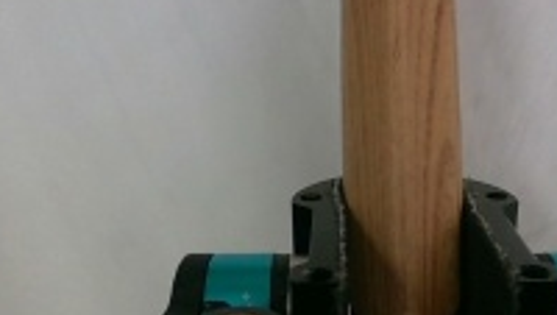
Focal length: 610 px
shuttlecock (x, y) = Not in view
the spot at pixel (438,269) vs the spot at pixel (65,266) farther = spot at pixel (65,266)
